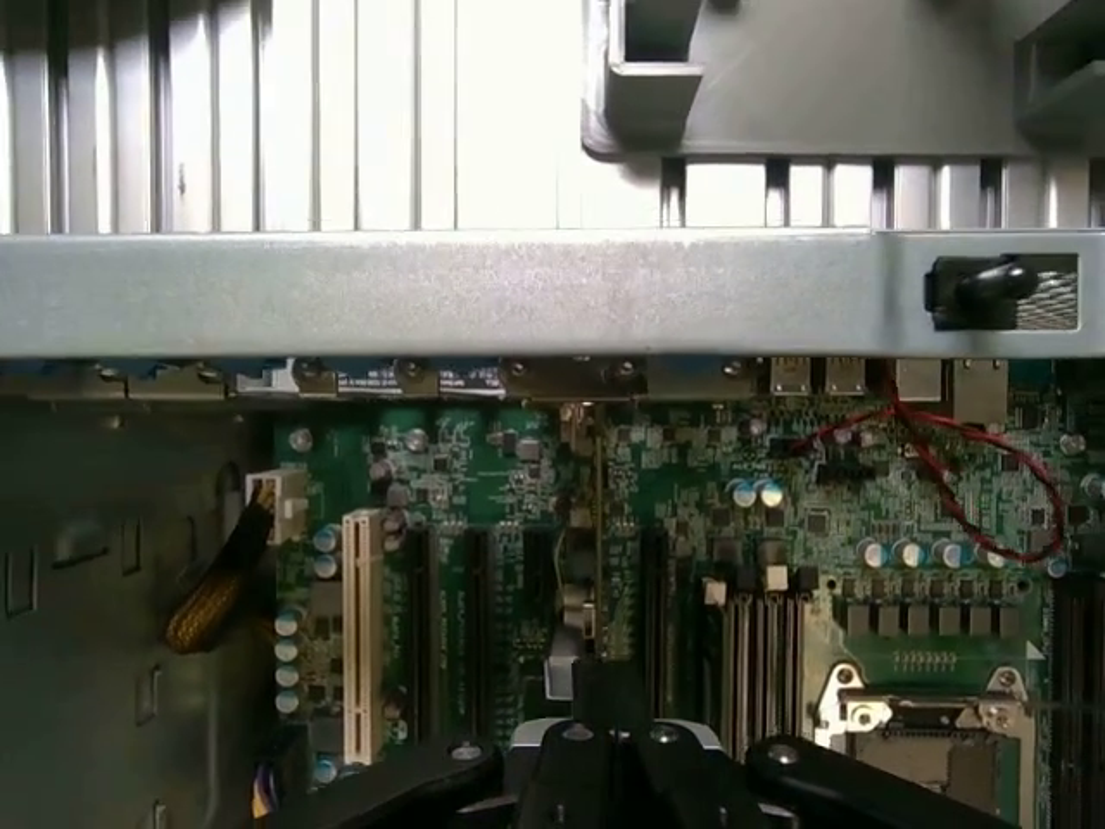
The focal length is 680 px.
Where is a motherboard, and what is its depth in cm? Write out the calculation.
Position in the image: (762, 548)
Endpoints: (278, 595), (1060, 595)
Apparent span = 1060 - 278 = 782 px
True span ≈ 27.6 cm
Depth = focal length × true span / apparent span = 680 × 27.6 / 782 = 24.0 cm
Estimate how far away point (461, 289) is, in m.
0.089
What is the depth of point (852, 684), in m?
0.238
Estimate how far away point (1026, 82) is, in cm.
24.2
